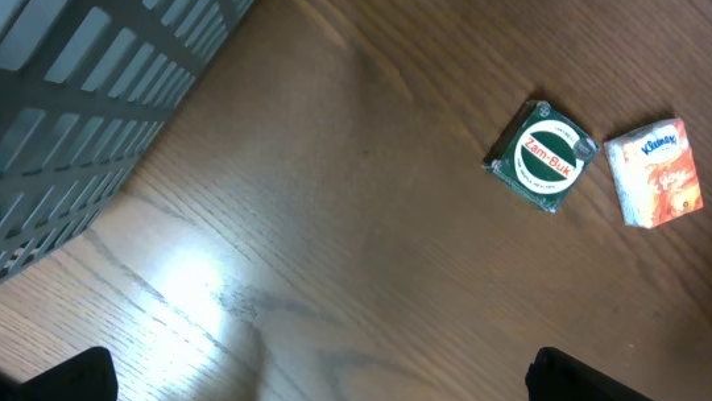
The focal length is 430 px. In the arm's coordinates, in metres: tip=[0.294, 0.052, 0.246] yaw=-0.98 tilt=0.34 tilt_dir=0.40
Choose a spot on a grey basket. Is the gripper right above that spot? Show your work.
Grey basket: at (44, 83)
Where the gripper would land: (295, 225)
Gap right in the image ≈ -0.080 m
Gap up in the image ≈ 0.071 m
Image right, in the arm's axes = (cos(yaw), sin(yaw)) = (cos(-0.98), sin(-0.98)) = (0.557, -0.830)
Image up, in the arm's axes = (-sin(yaw), cos(yaw)) = (0.830, 0.557)
Move = gap right × image right + gap up × image up = -0.080 × (0.557, -0.830) + 0.071 × (0.830, 0.557) = (0.014, 0.106) m
New position = tip + move = (0.294, 0.052) + (0.014, 0.106) = (0.308, 0.158) m
Length of the move = √(0.014² + 0.106²) = 0.107 m
Lined up (within 0.02 m)? 0.107 ≥ 0.02, so no
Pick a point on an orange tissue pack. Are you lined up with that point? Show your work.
Orange tissue pack: at (650, 156)
Where the gripper would land: (295, 225)
Gap right in the image ≈ 0.268 m
Gap up in the image ≈ 0.059 m
Image right, in the arm's axes = (cos(yaw), sin(yaw)) = (cos(-0.98), sin(-0.98)) = (0.557, -0.830)
Image up, in the arm's axes = (-sin(yaw), cos(yaw)) = (0.830, 0.557)
Move = gap right × image right + gap up × image up = 0.268 × (0.557, -0.830) + 0.059 × (0.830, 0.557) = (0.198, -0.190) m
New position = tip + move = (0.294, 0.052) + (0.198, -0.190) = (0.492, -0.138) m
Length of the move = √(0.198² + (-0.190)²) = 0.274 m
Lined up (within 0.02 m)? 0.274 ≥ 0.02, so no
